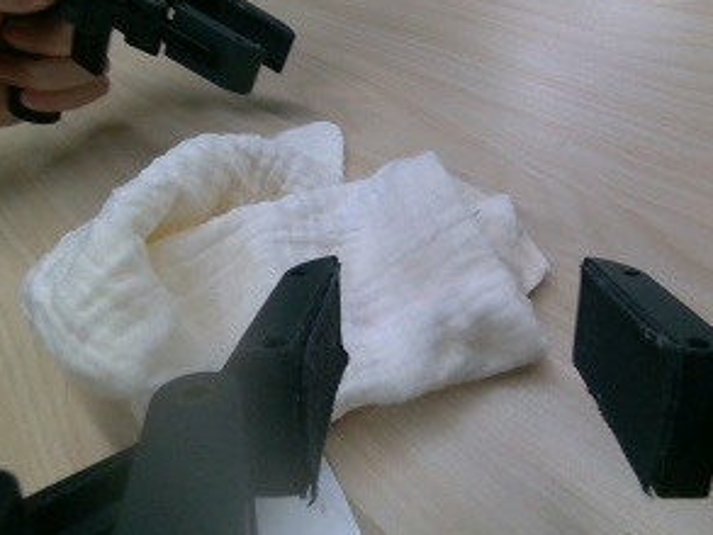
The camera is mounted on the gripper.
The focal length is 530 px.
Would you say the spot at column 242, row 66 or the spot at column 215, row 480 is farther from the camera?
the spot at column 242, row 66
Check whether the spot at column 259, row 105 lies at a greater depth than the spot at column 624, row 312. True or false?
true
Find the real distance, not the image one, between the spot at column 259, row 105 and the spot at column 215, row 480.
approx 28.6 cm
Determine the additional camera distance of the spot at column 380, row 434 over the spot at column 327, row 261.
My estimate is 6.6 cm.
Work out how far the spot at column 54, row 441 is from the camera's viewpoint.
Approximately 20.3 cm.
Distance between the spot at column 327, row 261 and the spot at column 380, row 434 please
approx 8.7 cm
